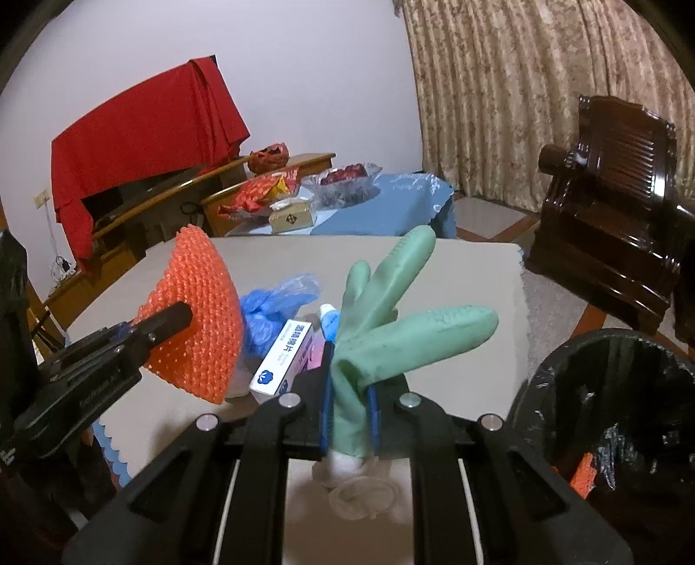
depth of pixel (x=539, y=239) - 101.9 cm
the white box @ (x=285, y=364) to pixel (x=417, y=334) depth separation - 17.5 cm
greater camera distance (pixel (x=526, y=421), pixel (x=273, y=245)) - pixel (x=273, y=245)
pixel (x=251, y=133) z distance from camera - 148.1 cm
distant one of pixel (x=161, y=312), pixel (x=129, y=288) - pixel (x=129, y=288)
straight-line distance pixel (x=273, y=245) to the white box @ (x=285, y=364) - 44.5 cm
